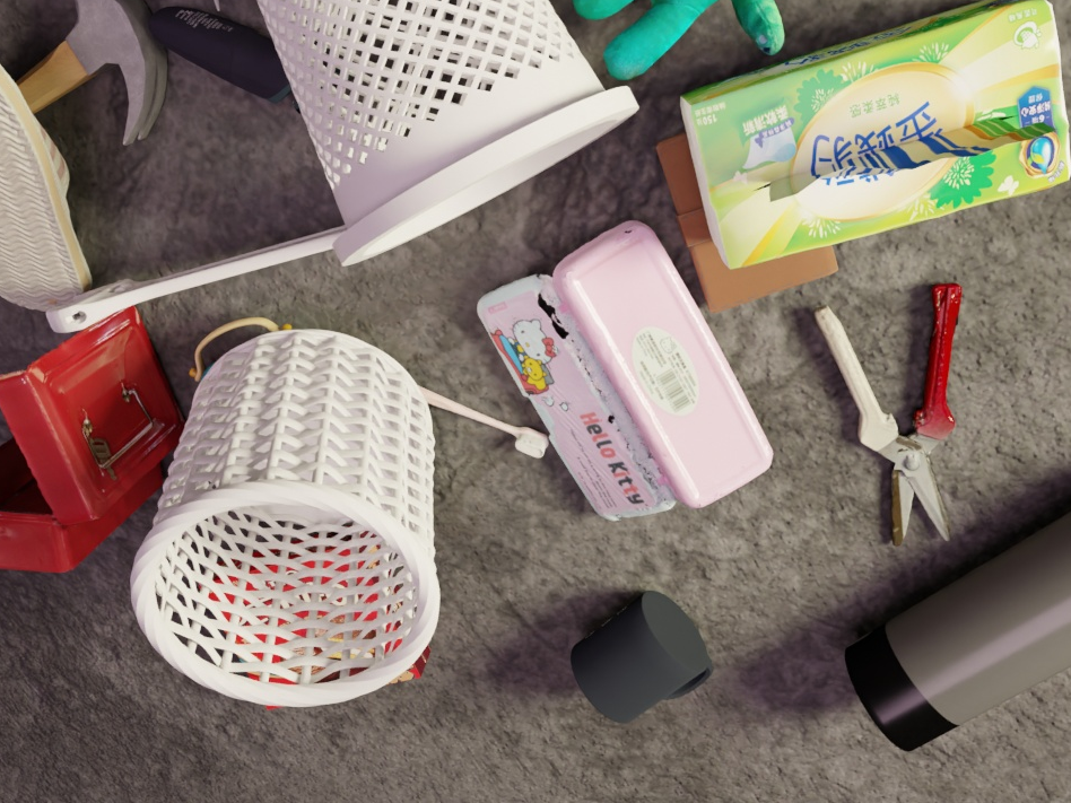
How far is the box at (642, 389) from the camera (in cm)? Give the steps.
Edge pixels: (565, 257), (703, 506)
Actual span: about 19.8 cm
Apparent span = sqrt((703 - 565)^2 + (506 - 257)^2) = 285 px
Focal length: about 1040 px
Depth = focal length * actual span / apparent span = 1040 * 19.8 / 285 = 72.3 cm
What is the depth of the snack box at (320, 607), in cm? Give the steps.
Edge pixels: (169, 605), (438, 607)
Actual span: about 22.8 cm
Apparent span = sqrt((438 - 169)^2 + (607 - 605)^2) = 269 px
Depth = focal length * actual span / apparent span = 1040 * 22.8 / 269 = 88.1 cm
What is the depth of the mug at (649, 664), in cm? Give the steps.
Edge pixels: (590, 702), (692, 620)
Actual span: about 10.1 cm
Apparent span = sqrt((692 - 590)^2 + (702 - 620)^2) = 131 px
Depth = focal length * actual span / apparent span = 1040 * 10.1 / 131 = 80.2 cm
